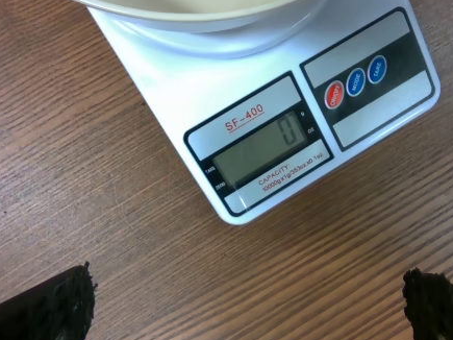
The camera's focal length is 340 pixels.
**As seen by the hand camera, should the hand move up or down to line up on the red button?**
up

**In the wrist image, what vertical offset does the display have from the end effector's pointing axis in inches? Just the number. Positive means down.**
-0.2

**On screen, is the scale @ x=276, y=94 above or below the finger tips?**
above

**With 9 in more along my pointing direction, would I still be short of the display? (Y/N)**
N

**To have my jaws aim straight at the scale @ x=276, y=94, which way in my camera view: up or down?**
up

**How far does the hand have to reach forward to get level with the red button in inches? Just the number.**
4.6

